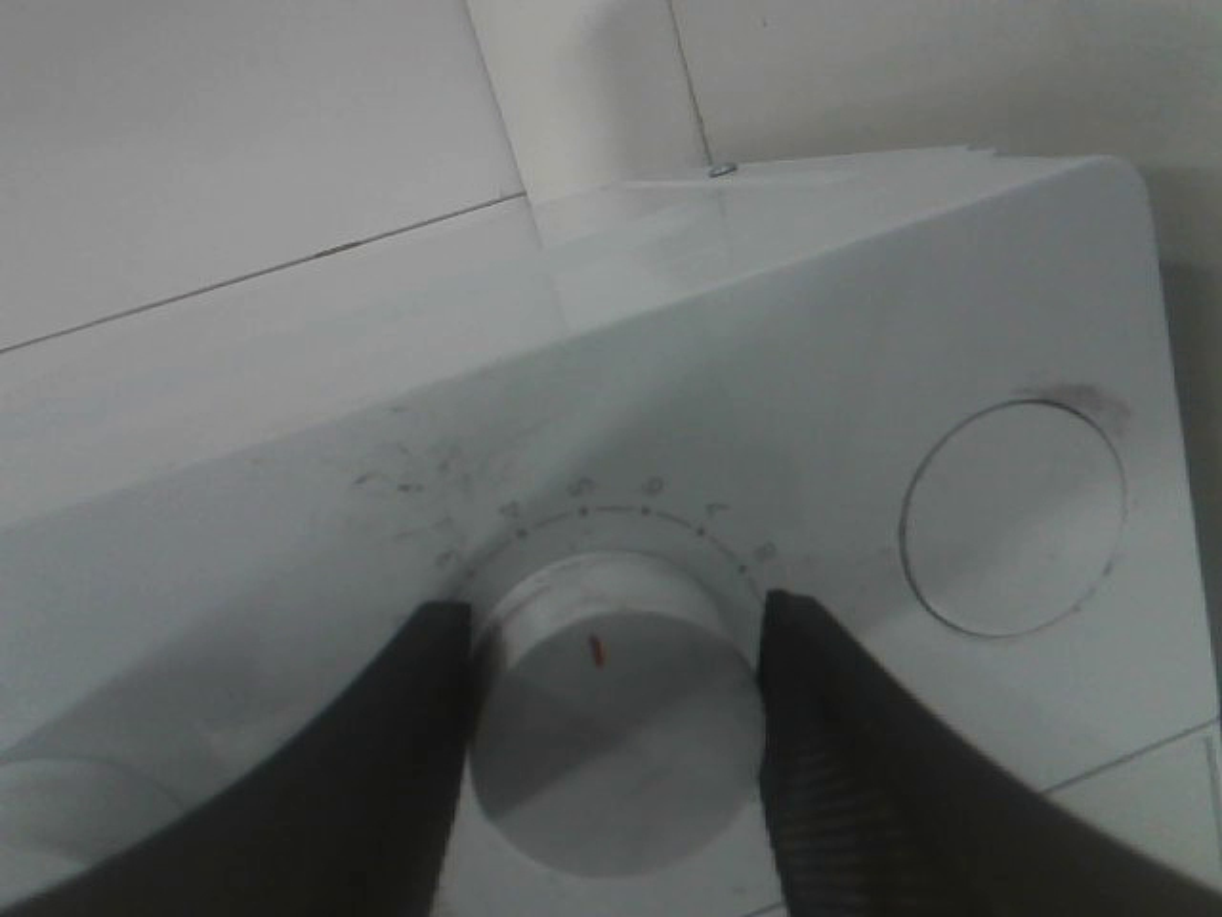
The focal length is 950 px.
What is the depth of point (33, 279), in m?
0.781
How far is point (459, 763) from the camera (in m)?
0.109
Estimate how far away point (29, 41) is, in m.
0.748
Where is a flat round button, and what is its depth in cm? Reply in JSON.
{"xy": [1011, 520], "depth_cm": 13.5}
